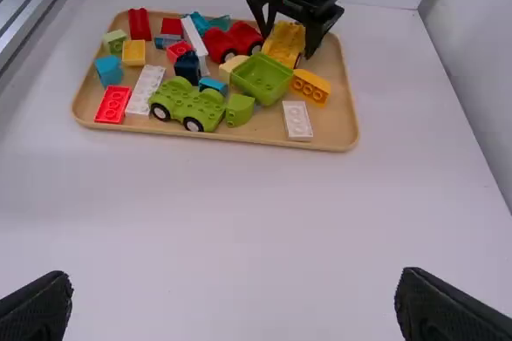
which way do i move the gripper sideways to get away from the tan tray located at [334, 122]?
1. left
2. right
1.
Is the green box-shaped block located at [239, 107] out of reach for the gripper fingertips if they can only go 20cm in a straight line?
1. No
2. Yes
2.
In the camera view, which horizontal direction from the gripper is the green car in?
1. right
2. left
2.
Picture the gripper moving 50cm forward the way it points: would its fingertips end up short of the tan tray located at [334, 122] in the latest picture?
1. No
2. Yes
1.
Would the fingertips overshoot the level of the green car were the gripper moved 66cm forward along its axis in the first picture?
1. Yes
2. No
1.
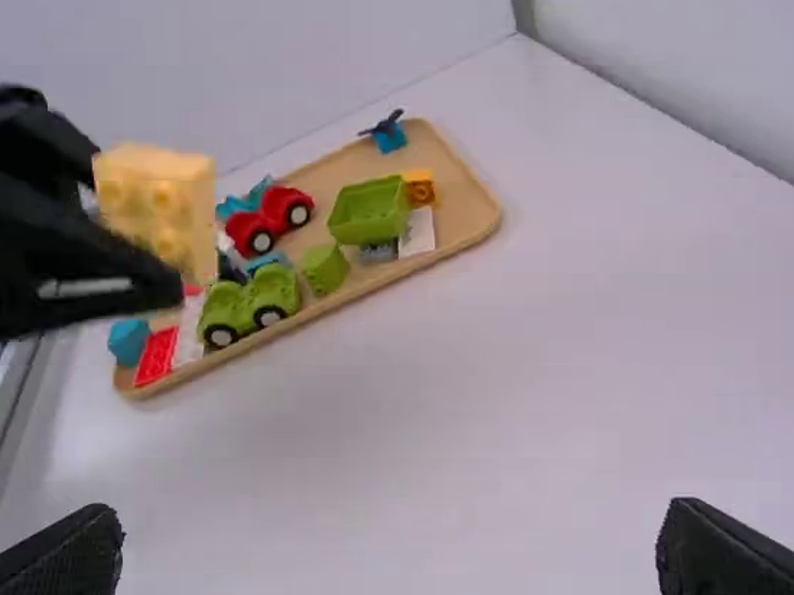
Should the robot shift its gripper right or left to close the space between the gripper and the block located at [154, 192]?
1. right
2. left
2.
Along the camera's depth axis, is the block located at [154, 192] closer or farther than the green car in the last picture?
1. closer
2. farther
1.
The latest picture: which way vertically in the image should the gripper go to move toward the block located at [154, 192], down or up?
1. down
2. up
2.
